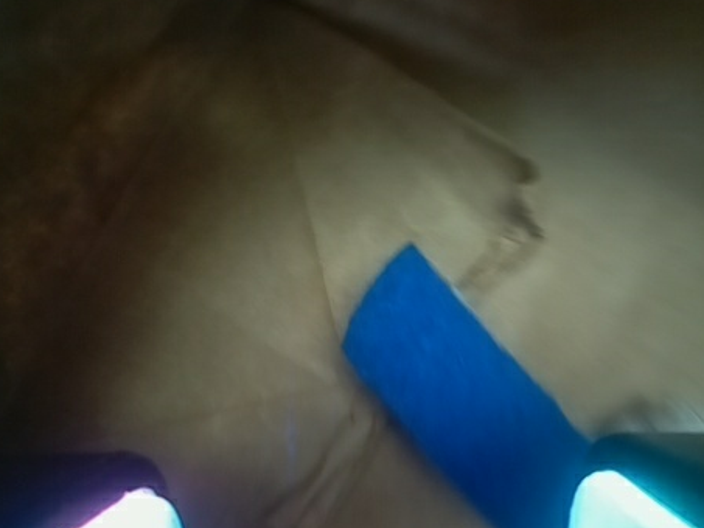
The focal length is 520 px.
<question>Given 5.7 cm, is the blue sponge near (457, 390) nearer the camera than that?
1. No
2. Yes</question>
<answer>1</answer>
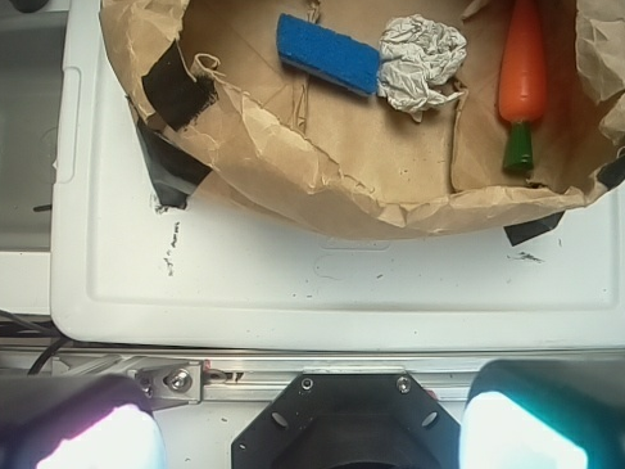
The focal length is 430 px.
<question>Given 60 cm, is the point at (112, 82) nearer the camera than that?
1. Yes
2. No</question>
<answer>1</answer>
